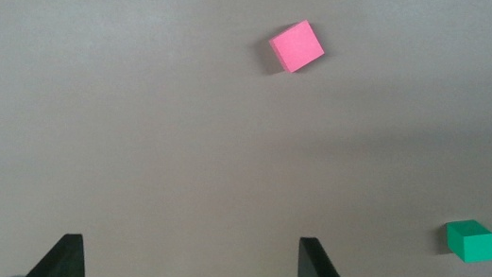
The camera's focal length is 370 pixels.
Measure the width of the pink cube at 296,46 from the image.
around 6.5 centimeters
